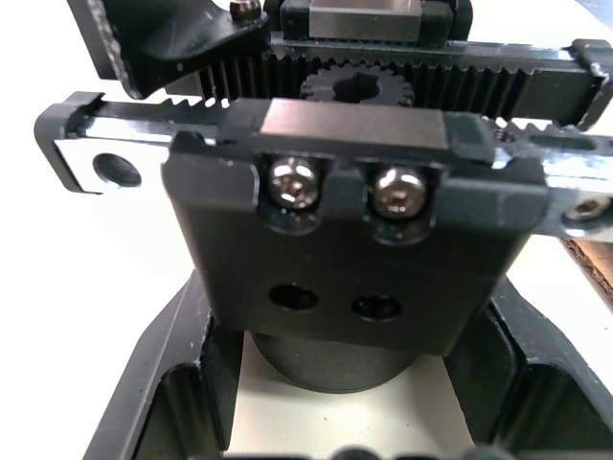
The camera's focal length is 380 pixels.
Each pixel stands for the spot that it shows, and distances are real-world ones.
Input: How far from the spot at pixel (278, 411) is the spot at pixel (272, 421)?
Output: 2 millimeters
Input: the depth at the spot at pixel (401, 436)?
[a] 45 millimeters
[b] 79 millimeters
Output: [b] 79 millimeters
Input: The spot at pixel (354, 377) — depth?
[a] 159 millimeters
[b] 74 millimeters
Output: [b] 74 millimeters
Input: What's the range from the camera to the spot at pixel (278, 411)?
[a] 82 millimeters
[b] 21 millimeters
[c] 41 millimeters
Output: [a] 82 millimeters
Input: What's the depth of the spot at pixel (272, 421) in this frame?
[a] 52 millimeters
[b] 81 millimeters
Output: [b] 81 millimeters
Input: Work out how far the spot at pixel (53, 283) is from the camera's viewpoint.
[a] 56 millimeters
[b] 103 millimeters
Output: [b] 103 millimeters
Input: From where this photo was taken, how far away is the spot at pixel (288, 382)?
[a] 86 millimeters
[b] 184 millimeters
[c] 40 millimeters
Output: [a] 86 millimeters
